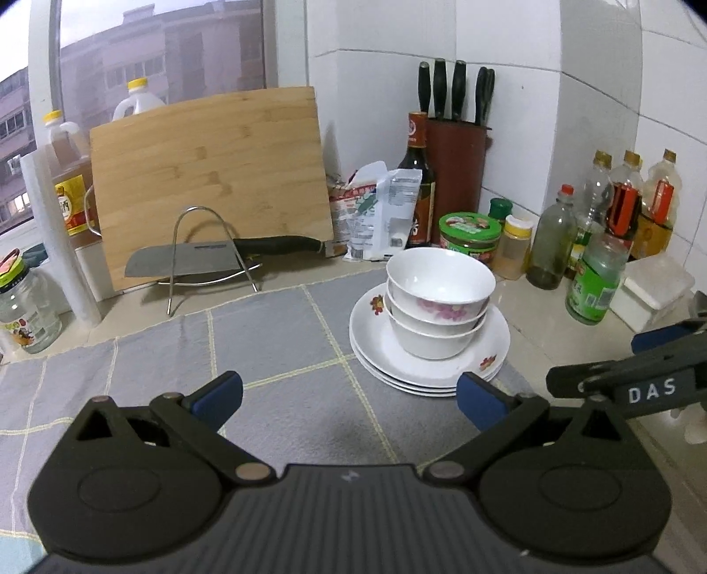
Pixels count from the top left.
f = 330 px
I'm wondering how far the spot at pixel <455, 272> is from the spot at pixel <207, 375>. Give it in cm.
30.9
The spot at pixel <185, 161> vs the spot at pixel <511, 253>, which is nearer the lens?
spot at pixel <185, 161>
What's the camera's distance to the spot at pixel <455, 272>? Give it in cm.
35.7
